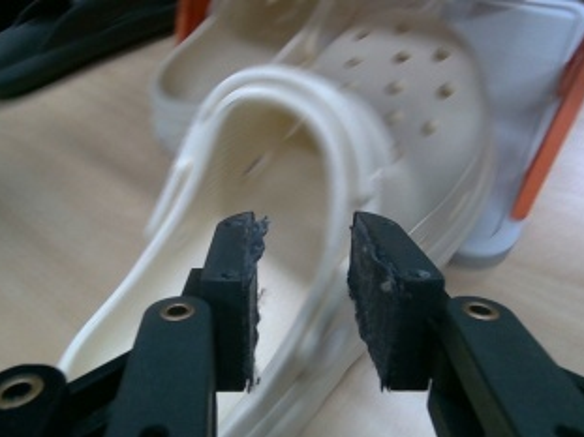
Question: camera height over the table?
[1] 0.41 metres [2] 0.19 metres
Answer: 2

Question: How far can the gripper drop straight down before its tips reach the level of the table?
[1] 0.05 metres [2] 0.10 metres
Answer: 2

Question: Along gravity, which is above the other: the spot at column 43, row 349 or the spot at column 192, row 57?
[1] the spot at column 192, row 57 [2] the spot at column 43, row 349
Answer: 1

